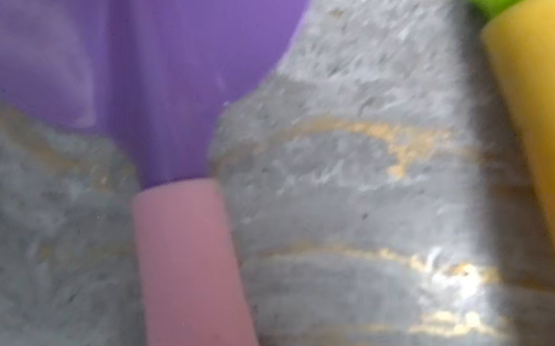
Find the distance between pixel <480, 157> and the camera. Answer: 10cm
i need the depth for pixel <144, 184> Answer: 9cm
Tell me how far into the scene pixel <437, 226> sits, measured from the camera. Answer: 10cm
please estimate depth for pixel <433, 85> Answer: 9cm
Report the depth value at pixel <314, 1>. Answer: 9cm
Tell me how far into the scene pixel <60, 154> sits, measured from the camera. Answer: 9cm
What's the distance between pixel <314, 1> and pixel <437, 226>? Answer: 5cm
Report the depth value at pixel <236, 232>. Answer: 9cm
